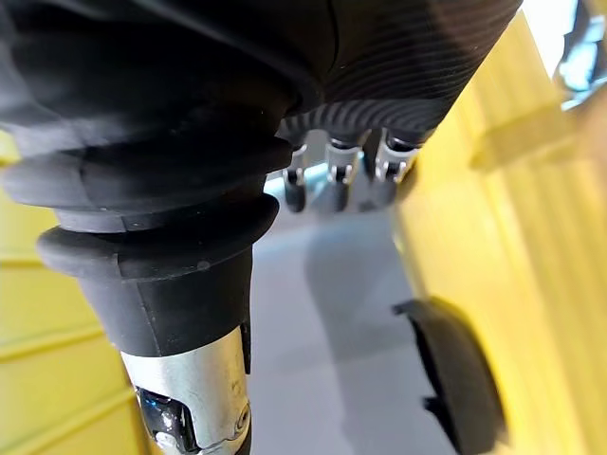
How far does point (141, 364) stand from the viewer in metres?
0.082

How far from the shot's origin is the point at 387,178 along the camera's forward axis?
167 mm

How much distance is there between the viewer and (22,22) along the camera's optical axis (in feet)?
0.126

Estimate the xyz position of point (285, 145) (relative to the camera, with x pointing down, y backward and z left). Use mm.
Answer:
(-23, -71, 3)

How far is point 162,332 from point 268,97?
0.064 metres

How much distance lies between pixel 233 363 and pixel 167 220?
0.054 metres

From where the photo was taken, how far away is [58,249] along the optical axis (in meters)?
0.062

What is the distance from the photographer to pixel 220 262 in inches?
2.74

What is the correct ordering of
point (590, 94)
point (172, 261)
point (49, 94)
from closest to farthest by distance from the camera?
point (49, 94) < point (172, 261) < point (590, 94)

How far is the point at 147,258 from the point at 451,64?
0.312 feet

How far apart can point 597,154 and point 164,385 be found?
0.757ft

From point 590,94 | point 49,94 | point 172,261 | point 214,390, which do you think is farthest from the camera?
point 590,94

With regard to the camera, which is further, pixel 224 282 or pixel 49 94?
pixel 224 282

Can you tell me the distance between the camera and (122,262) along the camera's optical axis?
0.201 ft

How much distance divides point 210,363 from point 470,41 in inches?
4.55

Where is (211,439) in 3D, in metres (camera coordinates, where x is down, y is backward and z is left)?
(0.066, -0.093, 0.028)

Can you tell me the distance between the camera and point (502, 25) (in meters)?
0.075

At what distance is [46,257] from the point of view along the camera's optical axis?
0.065m

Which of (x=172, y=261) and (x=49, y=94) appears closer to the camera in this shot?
(x=49, y=94)

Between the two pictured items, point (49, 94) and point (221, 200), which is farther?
point (221, 200)

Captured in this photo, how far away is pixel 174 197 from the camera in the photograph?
5.6cm

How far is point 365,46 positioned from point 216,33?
0.127ft

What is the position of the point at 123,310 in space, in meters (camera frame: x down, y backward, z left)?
(0.018, -0.071, 0.043)
